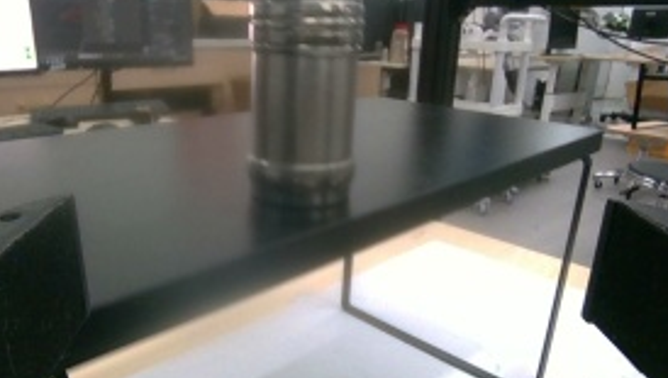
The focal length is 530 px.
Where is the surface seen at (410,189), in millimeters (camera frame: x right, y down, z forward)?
(32, 0, 231)

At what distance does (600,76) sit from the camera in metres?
5.21

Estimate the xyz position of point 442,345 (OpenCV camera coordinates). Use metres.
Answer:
(0.099, 0.145, 0.502)

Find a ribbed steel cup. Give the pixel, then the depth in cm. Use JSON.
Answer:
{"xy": [305, 89], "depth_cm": 18.3}

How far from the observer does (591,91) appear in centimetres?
518.2

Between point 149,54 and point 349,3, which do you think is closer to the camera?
point 349,3

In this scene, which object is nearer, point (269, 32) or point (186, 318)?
point (186, 318)

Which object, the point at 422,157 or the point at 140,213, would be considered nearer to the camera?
the point at 140,213

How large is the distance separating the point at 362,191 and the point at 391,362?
29.4cm

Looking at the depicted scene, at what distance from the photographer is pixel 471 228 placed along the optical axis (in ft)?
8.74

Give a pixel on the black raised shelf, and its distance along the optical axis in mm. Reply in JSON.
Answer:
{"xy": [130, 198], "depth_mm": 198}

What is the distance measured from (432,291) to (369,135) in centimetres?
31.2

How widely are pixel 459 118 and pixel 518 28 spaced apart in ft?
8.63

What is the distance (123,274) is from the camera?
0.14 m

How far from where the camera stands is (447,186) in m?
0.24

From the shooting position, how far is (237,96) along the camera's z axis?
110.18 inches

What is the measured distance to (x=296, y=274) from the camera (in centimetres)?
17.3

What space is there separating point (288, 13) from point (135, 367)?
1.200 feet

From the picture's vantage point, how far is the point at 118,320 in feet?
0.42
